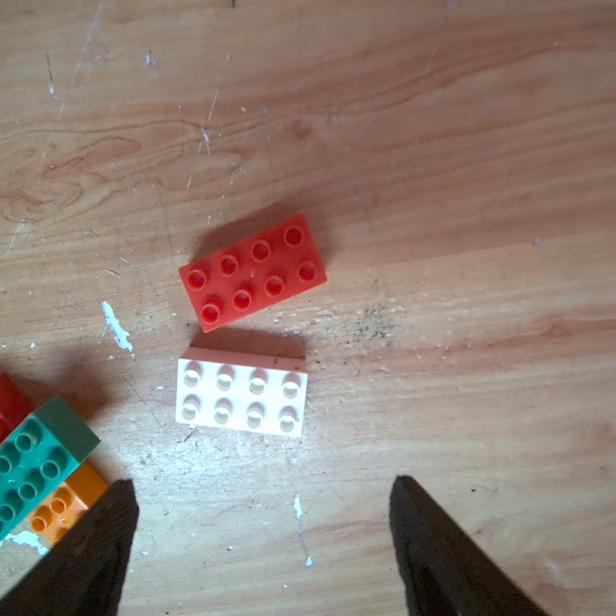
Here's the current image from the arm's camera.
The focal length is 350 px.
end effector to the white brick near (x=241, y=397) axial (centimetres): 7.0
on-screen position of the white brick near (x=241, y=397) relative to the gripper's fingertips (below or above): above
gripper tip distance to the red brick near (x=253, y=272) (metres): 0.093
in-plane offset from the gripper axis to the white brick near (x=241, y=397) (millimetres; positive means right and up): [-13, -28]
